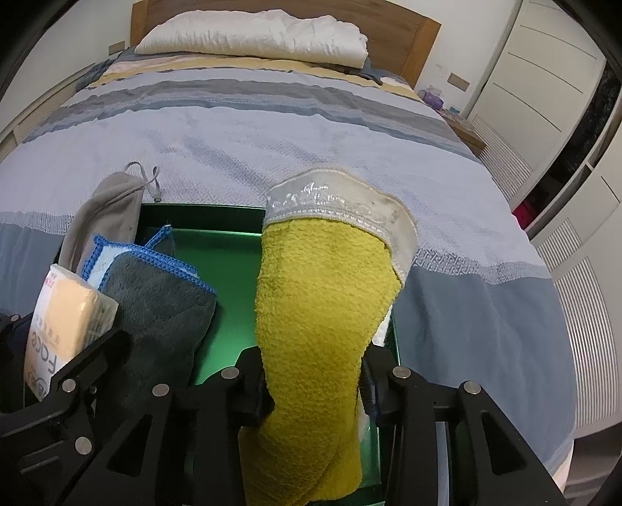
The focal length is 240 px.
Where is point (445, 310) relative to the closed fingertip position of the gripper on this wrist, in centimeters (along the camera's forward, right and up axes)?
(6.4, 11.8, -0.4)

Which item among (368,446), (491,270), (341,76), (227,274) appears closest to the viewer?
(368,446)

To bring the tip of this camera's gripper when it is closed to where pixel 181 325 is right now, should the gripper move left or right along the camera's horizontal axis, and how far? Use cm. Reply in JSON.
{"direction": "left", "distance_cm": 7.9}

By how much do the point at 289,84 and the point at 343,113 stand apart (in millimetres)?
220

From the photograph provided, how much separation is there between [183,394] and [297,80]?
28.70 inches

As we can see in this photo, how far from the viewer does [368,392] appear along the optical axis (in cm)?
7.5

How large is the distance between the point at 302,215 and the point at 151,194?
8.18 inches

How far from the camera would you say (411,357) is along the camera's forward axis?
0.163 m

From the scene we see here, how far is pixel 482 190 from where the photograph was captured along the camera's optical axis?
0.360 metres

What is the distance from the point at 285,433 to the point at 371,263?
0.219ft

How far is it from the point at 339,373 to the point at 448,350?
14.6 cm

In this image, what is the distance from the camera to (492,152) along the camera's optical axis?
996mm

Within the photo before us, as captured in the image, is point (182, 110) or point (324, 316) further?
point (182, 110)

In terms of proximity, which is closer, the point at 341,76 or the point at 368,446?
the point at 368,446

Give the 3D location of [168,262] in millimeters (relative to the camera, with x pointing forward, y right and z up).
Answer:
(131, -90, 1)

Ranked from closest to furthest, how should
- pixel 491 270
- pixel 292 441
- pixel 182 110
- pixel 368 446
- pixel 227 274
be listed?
pixel 292 441 < pixel 368 446 < pixel 227 274 < pixel 491 270 < pixel 182 110

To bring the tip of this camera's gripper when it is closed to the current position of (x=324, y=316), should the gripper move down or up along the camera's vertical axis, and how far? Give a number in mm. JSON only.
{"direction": "up", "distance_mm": 20}

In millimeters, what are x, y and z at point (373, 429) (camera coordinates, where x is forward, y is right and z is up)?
(136, 42, -114)

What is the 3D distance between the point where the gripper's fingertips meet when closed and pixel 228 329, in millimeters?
63

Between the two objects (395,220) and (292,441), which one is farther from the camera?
(395,220)

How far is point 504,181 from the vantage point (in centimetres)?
95.5

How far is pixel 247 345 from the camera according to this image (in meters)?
0.149

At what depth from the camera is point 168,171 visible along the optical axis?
227 mm

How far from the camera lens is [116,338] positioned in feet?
0.275

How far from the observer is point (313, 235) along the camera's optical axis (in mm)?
85

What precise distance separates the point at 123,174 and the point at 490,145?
1604 mm

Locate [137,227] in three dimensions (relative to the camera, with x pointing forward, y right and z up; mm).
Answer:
(175, -161, 34)
